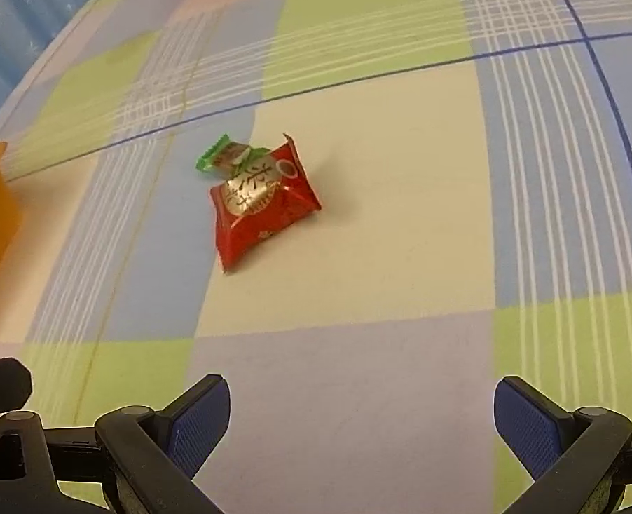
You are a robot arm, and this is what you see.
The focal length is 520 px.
Estimate how far from the lens the packet near x=263, y=200 is.
(A) 13.2 cm
(B) 6.8 cm
(C) 25.8 cm
Answer:
C
Depth estimate for the candy near x=223, y=154, please.
(A) 8.8 cm
(B) 16.5 cm
(C) 31.1 cm
Answer:
C
Identify the one closer to the camera: pixel x=278, y=165 or pixel x=478, y=406.
(A) pixel x=278, y=165
(B) pixel x=478, y=406
Answer:
B
Depth estimate for pixel x=565, y=81, please.
(A) 25.9 cm
(B) 18.0 cm
Answer:
A
depth of pixel x=442, y=243
(A) 23.5 cm
(B) 15.2 cm
(C) 36.2 cm
Answer:
A
